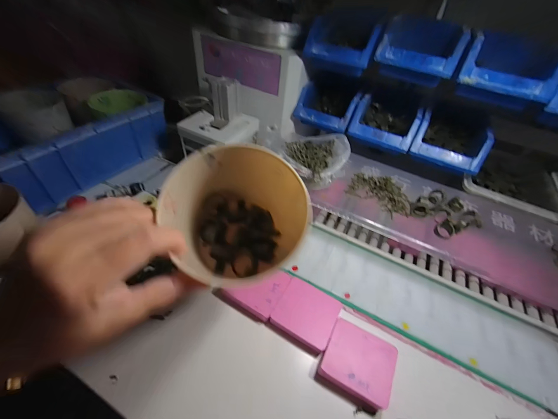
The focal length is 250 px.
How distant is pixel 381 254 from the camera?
0.48m

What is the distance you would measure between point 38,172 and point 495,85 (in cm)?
75.3

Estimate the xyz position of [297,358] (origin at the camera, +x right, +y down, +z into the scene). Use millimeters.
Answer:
(26, 207, 347)

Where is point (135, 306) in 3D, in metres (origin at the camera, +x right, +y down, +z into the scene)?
(-0.094, 0.063, 0.163)

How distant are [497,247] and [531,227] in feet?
0.20

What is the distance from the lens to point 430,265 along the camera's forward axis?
0.47 meters

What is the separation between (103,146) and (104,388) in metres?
0.43

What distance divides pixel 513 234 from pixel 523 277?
0.07 metres

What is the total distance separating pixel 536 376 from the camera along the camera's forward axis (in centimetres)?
35.1

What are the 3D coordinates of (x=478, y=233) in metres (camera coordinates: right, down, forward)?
(0.354, 0.043, 0.439)

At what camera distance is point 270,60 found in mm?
503

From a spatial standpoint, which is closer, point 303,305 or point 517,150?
point 303,305

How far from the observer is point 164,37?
87.3 centimetres

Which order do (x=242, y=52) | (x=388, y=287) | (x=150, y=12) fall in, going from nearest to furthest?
(x=388, y=287), (x=242, y=52), (x=150, y=12)

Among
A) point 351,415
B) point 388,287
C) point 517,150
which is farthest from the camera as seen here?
point 517,150

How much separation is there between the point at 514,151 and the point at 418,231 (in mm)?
334

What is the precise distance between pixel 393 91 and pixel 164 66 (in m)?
0.80

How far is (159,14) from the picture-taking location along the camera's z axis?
84.2 centimetres

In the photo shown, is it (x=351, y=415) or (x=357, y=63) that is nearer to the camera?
(x=351, y=415)

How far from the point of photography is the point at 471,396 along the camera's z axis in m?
0.33

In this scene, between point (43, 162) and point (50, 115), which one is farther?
point (50, 115)

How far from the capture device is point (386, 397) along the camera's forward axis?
303 mm

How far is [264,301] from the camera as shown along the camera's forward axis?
37.4 centimetres
